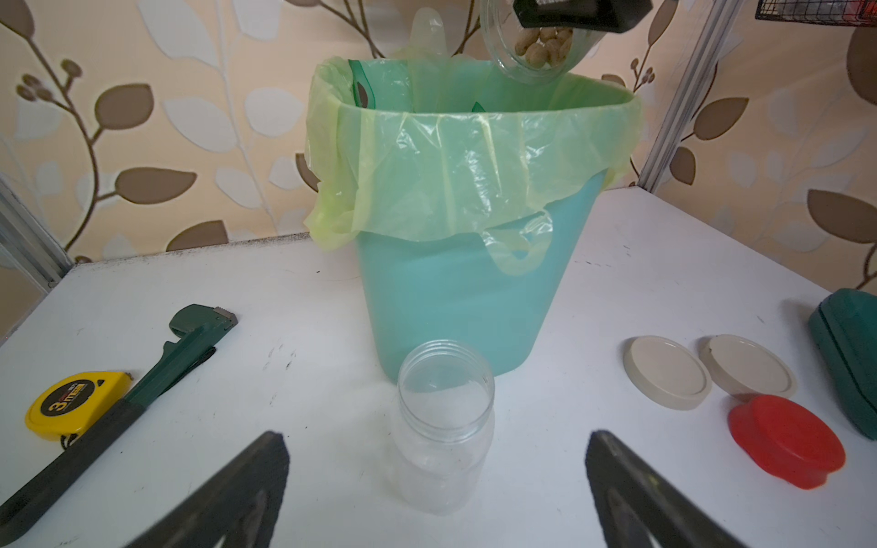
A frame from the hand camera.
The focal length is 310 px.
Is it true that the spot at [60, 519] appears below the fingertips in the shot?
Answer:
Yes.
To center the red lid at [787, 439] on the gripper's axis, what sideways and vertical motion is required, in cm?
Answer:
Shift 31.0 cm right and 15.6 cm down.
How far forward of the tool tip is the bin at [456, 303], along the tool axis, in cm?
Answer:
It's 13.9 cm.
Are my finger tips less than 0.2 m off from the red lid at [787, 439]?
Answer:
No
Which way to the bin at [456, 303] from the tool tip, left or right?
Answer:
Hmm, right.
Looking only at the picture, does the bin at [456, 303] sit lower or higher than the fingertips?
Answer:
The bin at [456, 303] is higher in the picture.
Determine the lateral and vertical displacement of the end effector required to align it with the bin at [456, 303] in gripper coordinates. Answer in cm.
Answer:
Move the gripper 1.4 cm right and 3.8 cm down.
